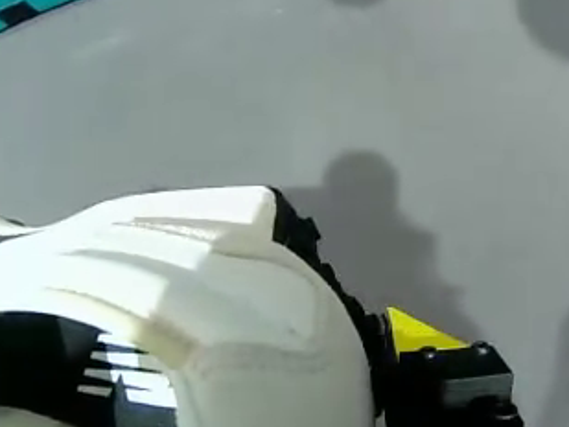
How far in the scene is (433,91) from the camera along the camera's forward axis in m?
0.35

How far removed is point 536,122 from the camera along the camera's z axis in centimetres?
34.2

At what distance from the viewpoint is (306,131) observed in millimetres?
366

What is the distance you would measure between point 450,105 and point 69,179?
417 millimetres

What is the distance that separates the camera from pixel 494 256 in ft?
1.15

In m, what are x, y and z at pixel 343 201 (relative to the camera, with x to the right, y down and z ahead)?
(0.055, -0.011, 0.364)

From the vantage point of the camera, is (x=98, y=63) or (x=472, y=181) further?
(x=98, y=63)

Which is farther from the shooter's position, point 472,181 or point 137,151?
point 137,151

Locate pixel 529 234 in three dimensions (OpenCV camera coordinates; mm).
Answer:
(250, 28, 347)

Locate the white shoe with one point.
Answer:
[166, 319]

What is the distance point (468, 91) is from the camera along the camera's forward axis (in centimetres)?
34.9

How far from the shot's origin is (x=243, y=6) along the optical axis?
368mm

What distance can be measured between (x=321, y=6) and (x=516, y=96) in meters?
0.23

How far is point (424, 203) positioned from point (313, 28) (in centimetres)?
20.8

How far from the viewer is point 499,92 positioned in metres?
0.35

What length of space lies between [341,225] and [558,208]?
9.34 inches

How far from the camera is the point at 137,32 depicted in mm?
379
